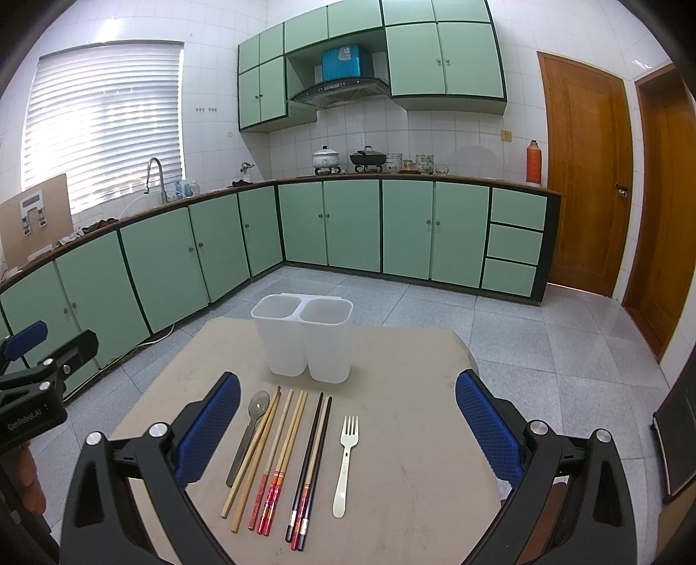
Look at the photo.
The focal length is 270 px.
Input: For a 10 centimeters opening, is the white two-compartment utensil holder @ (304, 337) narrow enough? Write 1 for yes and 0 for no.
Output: 0
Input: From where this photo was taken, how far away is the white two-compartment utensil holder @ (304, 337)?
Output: Close to 38.4 centimeters.
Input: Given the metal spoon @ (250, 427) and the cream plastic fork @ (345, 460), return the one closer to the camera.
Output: Should be the cream plastic fork.
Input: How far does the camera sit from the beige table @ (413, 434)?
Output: Roughly 31.7 centimeters.
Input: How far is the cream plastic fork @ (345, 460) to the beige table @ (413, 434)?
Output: Looks like 9.8 centimeters.
